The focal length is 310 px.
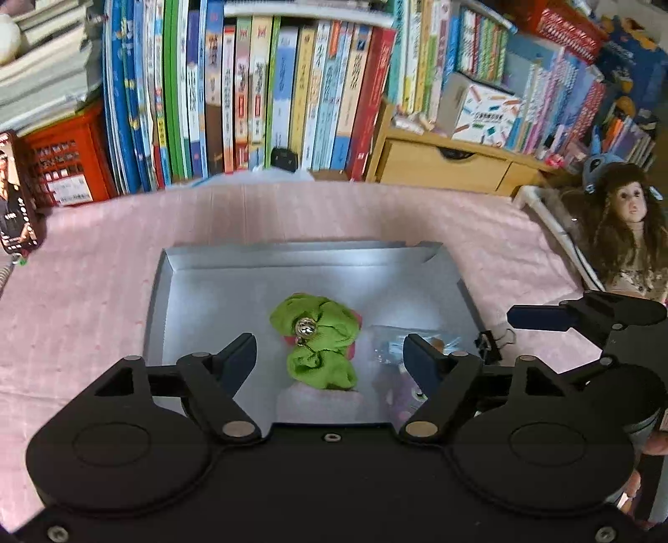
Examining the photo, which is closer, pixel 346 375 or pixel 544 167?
pixel 346 375

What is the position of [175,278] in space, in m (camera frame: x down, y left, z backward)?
(0.014, 0.154, -0.280)

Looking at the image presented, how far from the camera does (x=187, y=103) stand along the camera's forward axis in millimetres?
321

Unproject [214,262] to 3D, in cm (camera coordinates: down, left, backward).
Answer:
(-0.2, 11.5, -29.0)

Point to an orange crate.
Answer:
[63,167]

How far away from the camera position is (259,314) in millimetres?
274

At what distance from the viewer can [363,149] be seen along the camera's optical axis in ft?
1.35

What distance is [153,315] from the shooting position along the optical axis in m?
0.23

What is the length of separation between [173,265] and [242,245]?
0.07 metres

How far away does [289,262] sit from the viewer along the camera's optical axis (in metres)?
0.31

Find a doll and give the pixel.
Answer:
[626,234]

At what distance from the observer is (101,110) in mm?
260

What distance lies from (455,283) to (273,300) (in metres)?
0.19

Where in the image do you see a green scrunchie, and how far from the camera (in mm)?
(322,334), 200 mm

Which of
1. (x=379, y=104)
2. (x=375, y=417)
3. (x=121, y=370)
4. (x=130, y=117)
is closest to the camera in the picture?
(x=121, y=370)

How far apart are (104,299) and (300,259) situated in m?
0.21

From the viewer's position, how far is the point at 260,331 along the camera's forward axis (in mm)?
263

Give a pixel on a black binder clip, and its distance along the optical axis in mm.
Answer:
(491, 343), 258 mm

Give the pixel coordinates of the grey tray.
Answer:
[292,259]

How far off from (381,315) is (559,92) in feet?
1.73

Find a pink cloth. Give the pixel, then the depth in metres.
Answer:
(84, 293), 0.248 metres

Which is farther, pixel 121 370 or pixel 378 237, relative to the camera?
pixel 378 237

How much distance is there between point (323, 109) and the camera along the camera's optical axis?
388mm
